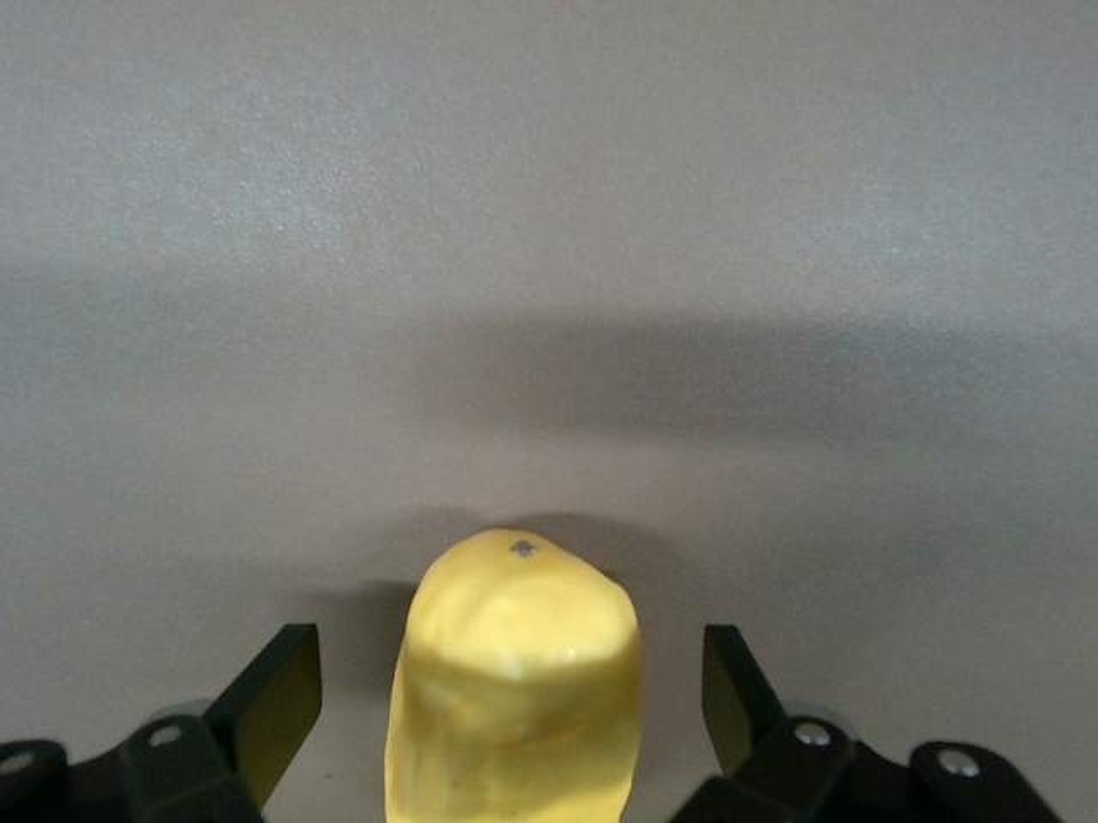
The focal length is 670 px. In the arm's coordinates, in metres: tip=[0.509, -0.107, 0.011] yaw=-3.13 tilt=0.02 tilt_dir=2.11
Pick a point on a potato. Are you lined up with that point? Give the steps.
Potato: at (515, 686)
Where the gripper would land: (512, 669)
Gap right in the picture ~ 0.002 m
Gap up in the picture ~ 0.011 m (as if seen from straight overhead; perspective puts the point's pixel below the landing spot)
Picture right, in the arm's axes = (cos(yaw), sin(yaw)) = (cos(-3.13), sin(-3.13)) = (-1.000, -0.012)
Picture up, in the arm's axes = (-sin(yaw), cos(yaw)) = (0.012, -1.000)
Move = gap right * picture right + gap up * picture up = 0.002 * (-1.000, -0.012) + 0.011 * (0.012, -1.000) = (-0.002, -0.011) m
Target = tip + move = (0.509, -0.107) + (-0.002, -0.011) = (0.507, -0.118) m
Length of the move = sqrt((-0.002)**2 + (-0.011)**2) = 0.011 m
Lined up (within 0.02 m)? 0.011 < 0.02, so yes
